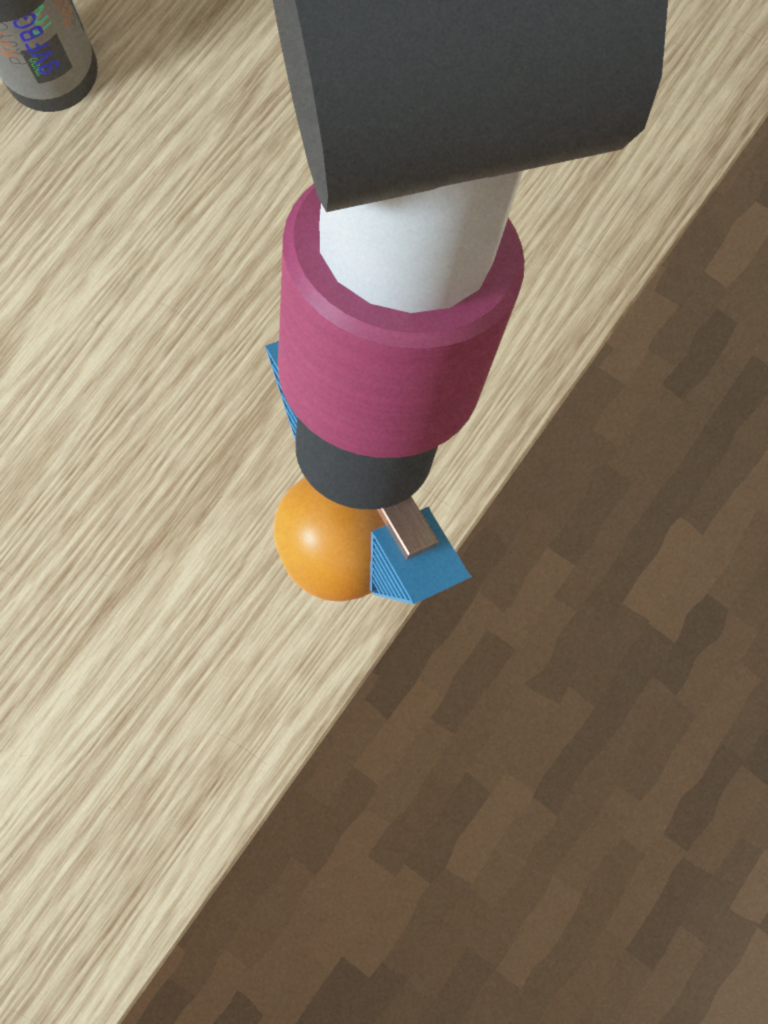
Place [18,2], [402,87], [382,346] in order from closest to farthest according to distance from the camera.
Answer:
[402,87]
[382,346]
[18,2]

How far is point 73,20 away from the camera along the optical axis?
572 millimetres

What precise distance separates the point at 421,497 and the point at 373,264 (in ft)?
1.154

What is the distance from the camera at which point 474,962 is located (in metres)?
1.417

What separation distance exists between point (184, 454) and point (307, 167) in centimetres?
20.8

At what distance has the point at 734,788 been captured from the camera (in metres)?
1.465

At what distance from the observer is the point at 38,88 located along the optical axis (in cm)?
59.5

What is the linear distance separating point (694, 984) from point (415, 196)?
1.508 m

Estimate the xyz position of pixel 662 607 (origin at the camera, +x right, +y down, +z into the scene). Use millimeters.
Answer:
(443, 152, 1498)

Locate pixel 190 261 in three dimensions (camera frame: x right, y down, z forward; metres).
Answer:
(-0.126, -0.163, 0.612)

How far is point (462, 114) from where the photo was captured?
0.639 feet

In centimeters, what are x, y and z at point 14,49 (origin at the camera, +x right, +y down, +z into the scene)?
(-21.8, -27.2, 55.5)

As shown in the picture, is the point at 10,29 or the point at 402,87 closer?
the point at 402,87

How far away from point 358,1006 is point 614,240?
121.8 centimetres

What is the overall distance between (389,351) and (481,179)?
57mm

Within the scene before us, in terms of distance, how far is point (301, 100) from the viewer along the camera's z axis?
0.713 ft

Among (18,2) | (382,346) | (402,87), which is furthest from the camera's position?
(18,2)

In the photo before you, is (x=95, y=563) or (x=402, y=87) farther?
(x=95, y=563)

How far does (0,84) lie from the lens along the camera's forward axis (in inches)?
24.51

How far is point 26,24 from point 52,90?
63 millimetres

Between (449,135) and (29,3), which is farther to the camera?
(29,3)

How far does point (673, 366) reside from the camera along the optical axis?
1.551 metres

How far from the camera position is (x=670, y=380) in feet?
5.077
